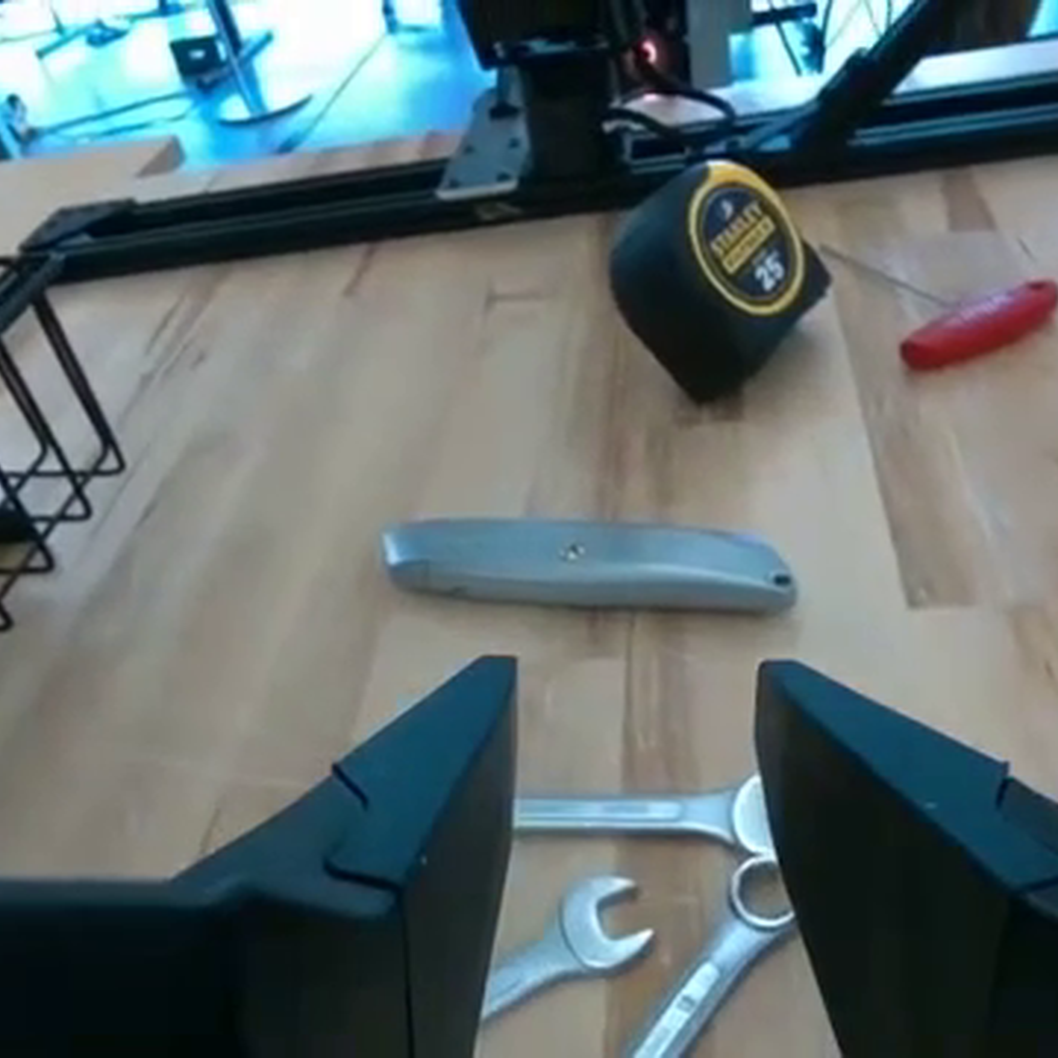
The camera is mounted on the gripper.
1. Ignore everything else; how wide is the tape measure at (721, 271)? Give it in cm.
It measures about 8.2 cm.
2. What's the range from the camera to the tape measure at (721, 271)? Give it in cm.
About 37.5 cm from the camera.
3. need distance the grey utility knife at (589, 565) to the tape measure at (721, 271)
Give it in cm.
I get 13.6 cm.
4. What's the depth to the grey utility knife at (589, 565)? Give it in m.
Roughly 0.326 m.
